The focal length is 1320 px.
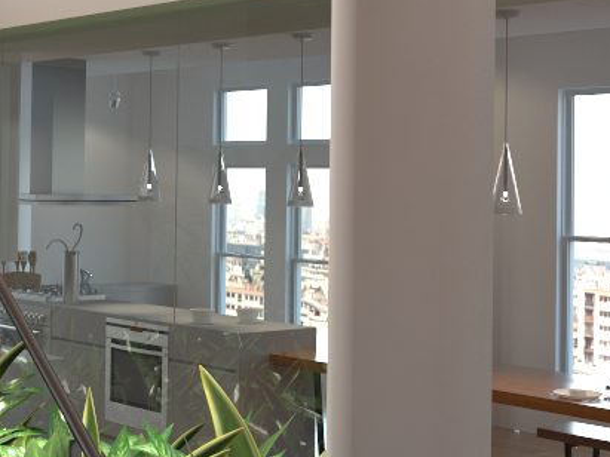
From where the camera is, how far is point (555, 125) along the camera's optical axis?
898 centimetres

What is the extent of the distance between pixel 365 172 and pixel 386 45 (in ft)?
0.81

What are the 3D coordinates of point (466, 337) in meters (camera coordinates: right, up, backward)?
(0.31, -0.21, -2.57)

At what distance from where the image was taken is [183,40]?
4.52 metres

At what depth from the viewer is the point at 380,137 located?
2533mm

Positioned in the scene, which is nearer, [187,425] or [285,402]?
[285,402]

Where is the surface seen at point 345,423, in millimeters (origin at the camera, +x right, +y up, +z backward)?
(76, -378, -2603)

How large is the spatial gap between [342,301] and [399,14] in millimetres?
571

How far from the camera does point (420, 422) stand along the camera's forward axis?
100.0 inches

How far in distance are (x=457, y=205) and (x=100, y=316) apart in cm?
261

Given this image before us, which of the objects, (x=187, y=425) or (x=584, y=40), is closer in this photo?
(x=187, y=425)

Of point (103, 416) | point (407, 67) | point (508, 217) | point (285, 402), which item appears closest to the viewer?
point (407, 67)

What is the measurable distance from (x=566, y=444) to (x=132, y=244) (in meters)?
3.25

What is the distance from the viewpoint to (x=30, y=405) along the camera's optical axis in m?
5.26

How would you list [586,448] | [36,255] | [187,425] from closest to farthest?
[187,425]
[36,255]
[586,448]

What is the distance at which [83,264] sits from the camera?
196 inches

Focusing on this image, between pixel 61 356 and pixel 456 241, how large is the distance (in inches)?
113

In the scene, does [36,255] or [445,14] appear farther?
[36,255]

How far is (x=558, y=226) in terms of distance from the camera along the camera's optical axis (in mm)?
9006

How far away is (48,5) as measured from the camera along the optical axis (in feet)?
16.0

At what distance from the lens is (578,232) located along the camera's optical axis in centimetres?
901

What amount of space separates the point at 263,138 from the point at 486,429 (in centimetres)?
180

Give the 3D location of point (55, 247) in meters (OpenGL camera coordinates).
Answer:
(-0.98, -0.07, -5.12)
